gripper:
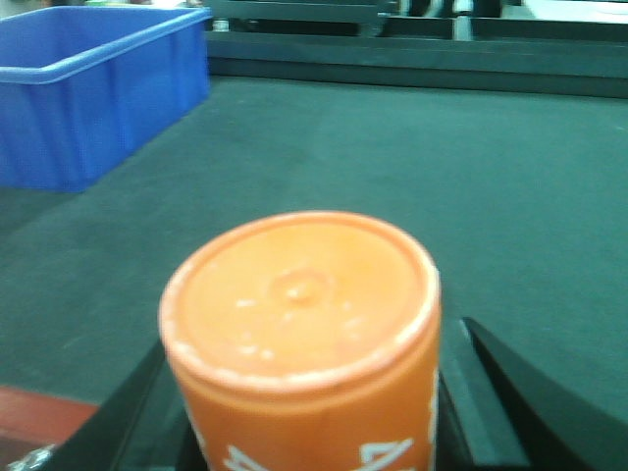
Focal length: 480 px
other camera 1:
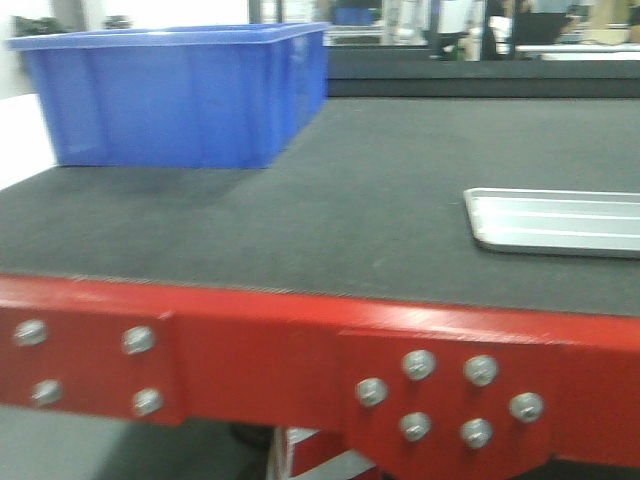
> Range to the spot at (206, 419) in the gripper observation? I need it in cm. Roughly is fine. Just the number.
7
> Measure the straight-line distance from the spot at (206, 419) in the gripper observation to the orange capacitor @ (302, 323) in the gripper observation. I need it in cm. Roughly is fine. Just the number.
2
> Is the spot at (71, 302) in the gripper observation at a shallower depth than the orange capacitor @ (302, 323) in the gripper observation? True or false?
false
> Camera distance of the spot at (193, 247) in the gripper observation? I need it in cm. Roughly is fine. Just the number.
57
